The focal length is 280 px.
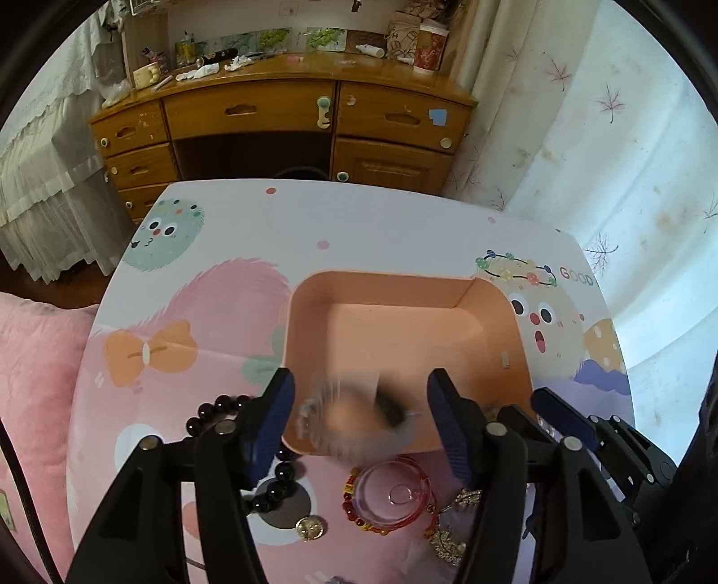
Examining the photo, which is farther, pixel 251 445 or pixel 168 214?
pixel 168 214

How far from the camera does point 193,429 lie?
16.2cm

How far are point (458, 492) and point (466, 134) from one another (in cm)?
78.5

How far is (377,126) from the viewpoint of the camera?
59.8cm

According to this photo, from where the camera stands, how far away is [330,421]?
0.617 ft

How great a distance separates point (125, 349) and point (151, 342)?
33mm

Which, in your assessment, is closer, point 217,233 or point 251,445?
point 251,445

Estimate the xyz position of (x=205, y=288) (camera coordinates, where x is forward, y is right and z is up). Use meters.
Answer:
(0.233, -0.144, 0.015)

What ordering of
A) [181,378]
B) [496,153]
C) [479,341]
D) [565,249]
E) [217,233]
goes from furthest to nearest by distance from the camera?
[496,153], [565,249], [217,233], [479,341], [181,378]

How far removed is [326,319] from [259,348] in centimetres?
6.1

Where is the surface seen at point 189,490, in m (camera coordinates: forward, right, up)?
(0.144, -0.127, -0.141)

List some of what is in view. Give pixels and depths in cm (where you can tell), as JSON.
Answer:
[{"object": "red bead bracelet", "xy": [388, 497]}, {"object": "black bead bracelet", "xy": [269, 490]}, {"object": "gold ornament", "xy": [449, 539]}, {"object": "worktop", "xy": [359, 225], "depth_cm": 29.6}, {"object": "peach tray", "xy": [516, 342], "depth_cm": 19.1}, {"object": "wooden desk", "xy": [278, 112], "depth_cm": 55.5}]

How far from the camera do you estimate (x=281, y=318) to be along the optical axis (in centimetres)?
22.8

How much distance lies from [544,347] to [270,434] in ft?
0.917

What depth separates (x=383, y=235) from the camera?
29.1 cm

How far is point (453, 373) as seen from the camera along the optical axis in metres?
0.219

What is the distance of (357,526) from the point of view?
5.93 inches

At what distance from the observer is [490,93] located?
473mm
